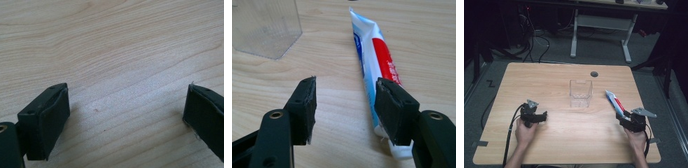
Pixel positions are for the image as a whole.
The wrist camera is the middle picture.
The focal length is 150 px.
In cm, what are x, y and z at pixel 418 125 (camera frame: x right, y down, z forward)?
(3.5, 1.9, 7.3)

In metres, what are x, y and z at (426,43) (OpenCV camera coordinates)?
(0.125, -0.061, 0.237)

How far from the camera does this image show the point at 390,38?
0.821ft

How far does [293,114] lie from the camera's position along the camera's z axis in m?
0.072

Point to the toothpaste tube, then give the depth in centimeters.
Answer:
(375, 66), 16.6 centimeters

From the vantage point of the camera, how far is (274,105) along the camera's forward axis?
182 mm

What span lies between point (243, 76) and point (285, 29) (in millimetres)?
94

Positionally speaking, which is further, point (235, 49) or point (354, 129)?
point (235, 49)

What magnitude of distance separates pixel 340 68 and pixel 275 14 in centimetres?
11.4

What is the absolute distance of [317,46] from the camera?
247 mm

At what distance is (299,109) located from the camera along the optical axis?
0.235 ft

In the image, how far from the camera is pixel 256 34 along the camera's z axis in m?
0.200

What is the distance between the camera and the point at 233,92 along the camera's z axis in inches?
7.76

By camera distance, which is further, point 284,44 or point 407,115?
point 284,44

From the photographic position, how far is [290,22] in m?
0.232

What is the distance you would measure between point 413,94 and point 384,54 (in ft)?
0.198

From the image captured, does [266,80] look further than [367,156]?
Yes

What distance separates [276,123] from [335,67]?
0.160 metres
